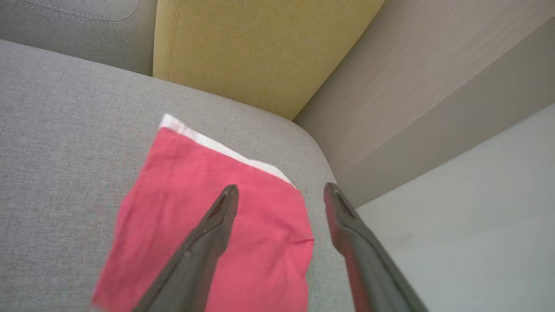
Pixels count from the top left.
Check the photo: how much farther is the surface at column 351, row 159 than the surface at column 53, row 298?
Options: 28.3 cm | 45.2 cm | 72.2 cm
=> 28.3 cm
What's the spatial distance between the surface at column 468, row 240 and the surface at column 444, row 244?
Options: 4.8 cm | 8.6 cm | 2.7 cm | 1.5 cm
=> 4.8 cm
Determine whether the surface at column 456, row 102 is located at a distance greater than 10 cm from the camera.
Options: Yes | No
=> Yes
